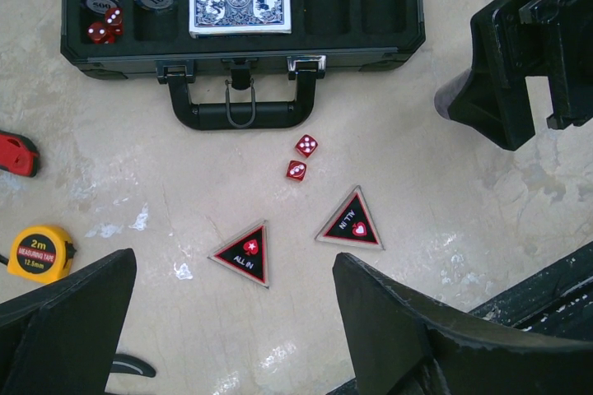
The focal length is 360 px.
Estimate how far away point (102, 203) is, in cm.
37.4
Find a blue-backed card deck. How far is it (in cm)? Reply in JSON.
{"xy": [219, 16], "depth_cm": 31.7}
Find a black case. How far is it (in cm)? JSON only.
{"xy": [359, 34], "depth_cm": 31.9}
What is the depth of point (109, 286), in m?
0.118
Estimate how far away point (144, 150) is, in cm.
37.4
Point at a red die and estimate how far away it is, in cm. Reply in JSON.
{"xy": [306, 146], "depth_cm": 35.3}
